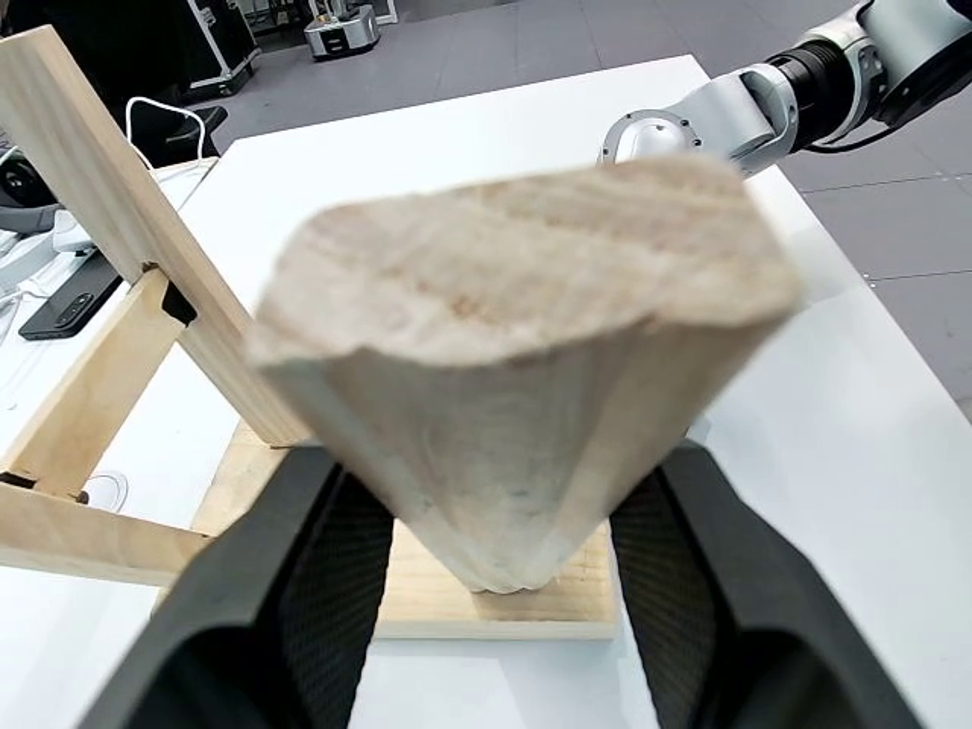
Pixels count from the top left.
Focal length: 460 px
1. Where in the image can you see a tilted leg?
x=524, y=350
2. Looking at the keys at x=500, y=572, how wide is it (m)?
This photo doesn't show any keys.
